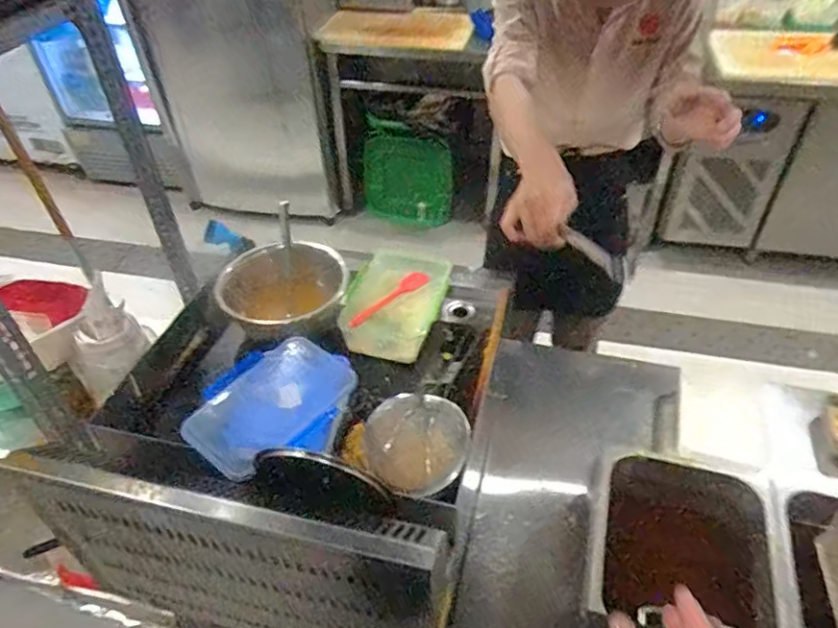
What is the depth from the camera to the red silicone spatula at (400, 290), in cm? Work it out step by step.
Edge pixels: (348, 322), (427, 274)
Physical size parallel to the image plane: about 17.6 cm
Size in pixels = sqrt((427 - 348)^2 + (322 - 274)^2) = 92 px
Focal length: about 600 px
Depth = focal length * physical size / size in pixels = 600 * 17.6 / 92 = 114.8 cm
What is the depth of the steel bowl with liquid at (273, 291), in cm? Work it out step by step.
Edge pixels: (212, 290), (346, 290)
Physical size parallel to the image plane: about 26.5 cm
Size in pixels = 346 - 212 = 134 px
Depth = focal length * physical size / size in pixels = 600 * 26.5 / 134 = 118.7 cm
